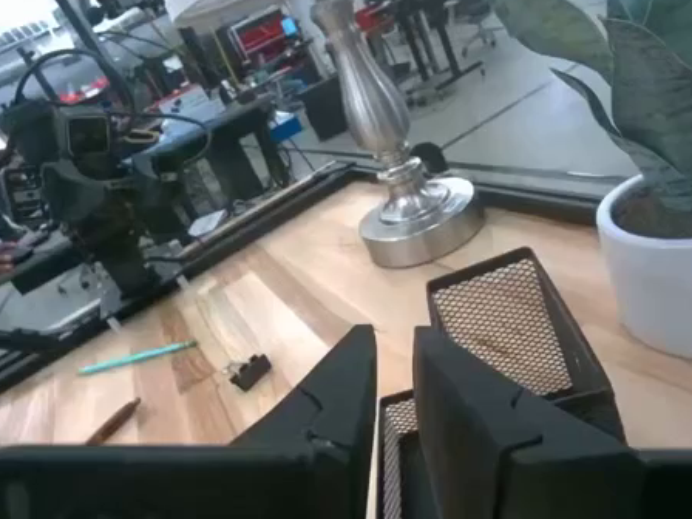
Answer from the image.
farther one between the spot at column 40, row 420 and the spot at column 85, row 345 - The spot at column 85, row 345
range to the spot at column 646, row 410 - 26 centimeters
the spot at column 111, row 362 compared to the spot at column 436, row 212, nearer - The spot at column 436, row 212
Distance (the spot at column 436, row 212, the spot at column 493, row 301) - 24 centimeters
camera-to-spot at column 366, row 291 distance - 49 centimeters
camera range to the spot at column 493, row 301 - 25 centimeters
